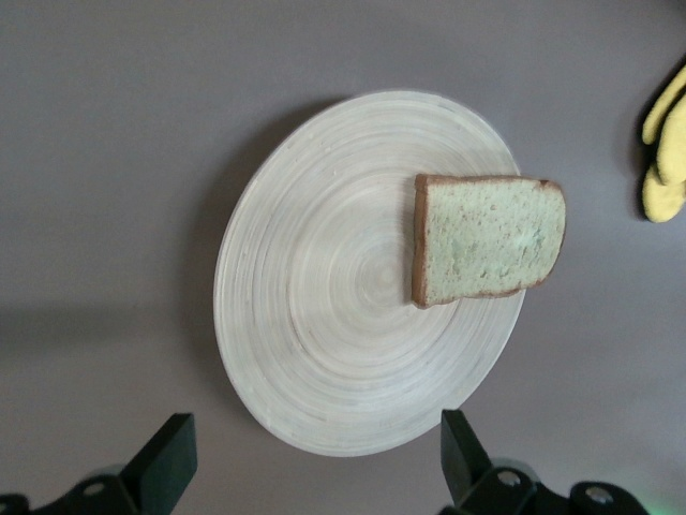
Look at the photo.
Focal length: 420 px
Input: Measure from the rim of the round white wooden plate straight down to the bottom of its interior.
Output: 3.1 cm
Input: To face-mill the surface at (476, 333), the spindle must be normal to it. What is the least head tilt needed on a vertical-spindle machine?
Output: 21 deg
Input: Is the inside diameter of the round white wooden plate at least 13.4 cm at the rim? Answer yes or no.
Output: yes
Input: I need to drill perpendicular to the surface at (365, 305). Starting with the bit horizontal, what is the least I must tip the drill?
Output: 88 deg
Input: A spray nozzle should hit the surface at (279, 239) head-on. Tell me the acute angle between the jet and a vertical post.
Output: 22 deg
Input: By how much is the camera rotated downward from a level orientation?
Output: 60 deg
